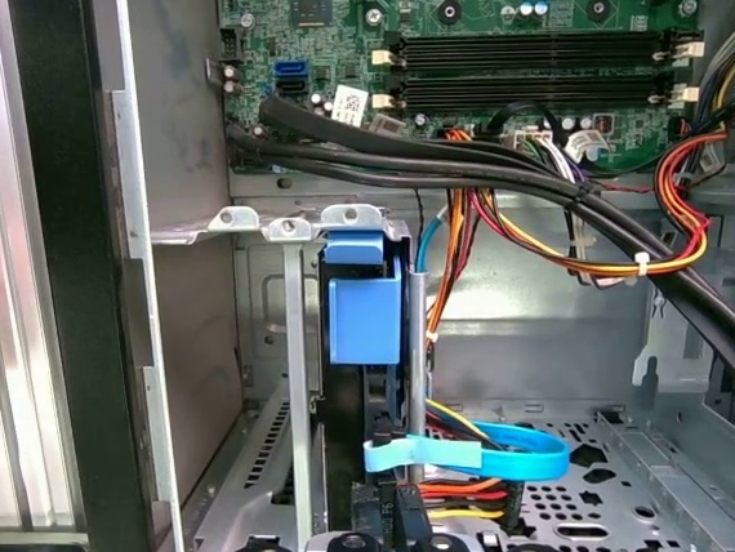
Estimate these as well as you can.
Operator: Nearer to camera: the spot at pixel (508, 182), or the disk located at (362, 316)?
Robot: the disk located at (362, 316)
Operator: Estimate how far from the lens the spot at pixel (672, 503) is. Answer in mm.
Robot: about 221 mm
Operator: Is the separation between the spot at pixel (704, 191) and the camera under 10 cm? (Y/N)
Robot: N
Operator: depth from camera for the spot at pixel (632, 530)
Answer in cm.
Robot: about 21.4 cm
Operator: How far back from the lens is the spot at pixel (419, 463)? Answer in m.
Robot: about 0.153 m
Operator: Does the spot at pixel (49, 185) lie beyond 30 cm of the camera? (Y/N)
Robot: N
